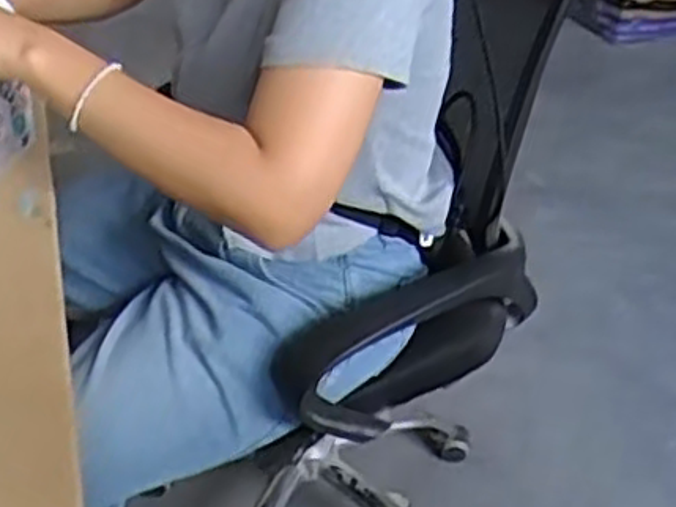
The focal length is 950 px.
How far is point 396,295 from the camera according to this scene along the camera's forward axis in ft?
3.29

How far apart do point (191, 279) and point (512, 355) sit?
1.04 metres

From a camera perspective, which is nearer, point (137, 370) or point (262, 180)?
point (262, 180)

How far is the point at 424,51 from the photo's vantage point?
88.2cm

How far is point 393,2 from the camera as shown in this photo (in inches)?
29.85

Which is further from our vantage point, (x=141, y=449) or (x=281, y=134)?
(x=141, y=449)

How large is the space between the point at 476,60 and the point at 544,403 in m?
0.86

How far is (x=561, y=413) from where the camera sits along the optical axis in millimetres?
1704

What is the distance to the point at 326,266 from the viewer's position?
3.224ft

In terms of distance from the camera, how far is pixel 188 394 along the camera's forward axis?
920 mm

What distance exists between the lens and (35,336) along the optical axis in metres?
0.64

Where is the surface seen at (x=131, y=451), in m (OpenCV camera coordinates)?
(-0.205, 0.197, 0.928)

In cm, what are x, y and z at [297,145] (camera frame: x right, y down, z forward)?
(-3.1, -8.0, 71.4)

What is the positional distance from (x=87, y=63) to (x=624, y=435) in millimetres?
1298

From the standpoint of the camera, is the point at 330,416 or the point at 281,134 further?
the point at 330,416

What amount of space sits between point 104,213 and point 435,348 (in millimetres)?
419

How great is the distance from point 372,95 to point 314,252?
267 mm

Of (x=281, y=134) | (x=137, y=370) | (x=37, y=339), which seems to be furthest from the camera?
(x=137, y=370)

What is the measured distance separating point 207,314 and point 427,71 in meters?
0.32

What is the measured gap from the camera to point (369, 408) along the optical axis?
1.09 m

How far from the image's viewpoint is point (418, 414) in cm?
158.8

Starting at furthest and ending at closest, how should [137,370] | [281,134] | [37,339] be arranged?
1. [137,370]
2. [281,134]
3. [37,339]

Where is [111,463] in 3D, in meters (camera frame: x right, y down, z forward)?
(-0.226, 0.210, 0.930)
